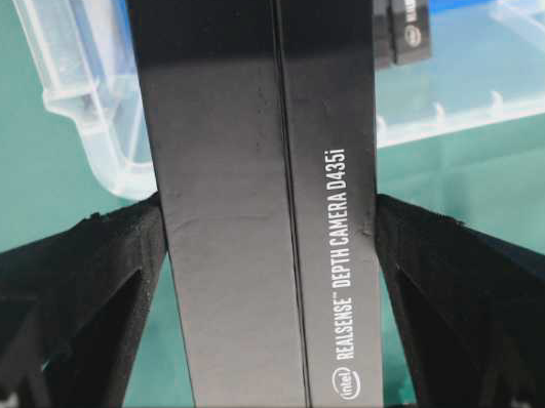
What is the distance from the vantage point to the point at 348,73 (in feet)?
0.462

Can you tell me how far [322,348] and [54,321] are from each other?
0.089 m

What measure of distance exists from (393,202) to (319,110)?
28 millimetres

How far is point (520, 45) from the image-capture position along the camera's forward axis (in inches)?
15.51

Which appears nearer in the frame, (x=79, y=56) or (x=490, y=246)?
(x=490, y=246)

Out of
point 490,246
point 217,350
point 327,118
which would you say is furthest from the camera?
point 217,350

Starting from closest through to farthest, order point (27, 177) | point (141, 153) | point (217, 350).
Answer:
1. point (217, 350)
2. point (141, 153)
3. point (27, 177)

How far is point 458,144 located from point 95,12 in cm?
32.3

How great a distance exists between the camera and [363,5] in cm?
13.4

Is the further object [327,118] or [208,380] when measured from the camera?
[208,380]

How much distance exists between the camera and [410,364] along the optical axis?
5.48 inches

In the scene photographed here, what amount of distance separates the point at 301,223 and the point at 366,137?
0.026 metres

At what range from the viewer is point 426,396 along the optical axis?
12.8 cm

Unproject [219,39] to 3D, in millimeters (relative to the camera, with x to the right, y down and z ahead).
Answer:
(-11, -35, 136)

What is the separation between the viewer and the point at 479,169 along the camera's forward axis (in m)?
0.551

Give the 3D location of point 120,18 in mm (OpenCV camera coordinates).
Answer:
(-91, -111, 387)

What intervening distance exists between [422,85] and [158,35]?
10.01 inches

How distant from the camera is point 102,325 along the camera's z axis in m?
0.135

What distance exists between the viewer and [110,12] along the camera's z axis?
357 millimetres

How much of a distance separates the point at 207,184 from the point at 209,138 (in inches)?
0.44

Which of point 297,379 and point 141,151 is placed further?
point 141,151

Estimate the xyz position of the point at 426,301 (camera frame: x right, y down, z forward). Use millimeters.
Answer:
(32, 20, 137)

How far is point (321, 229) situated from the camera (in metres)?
0.157
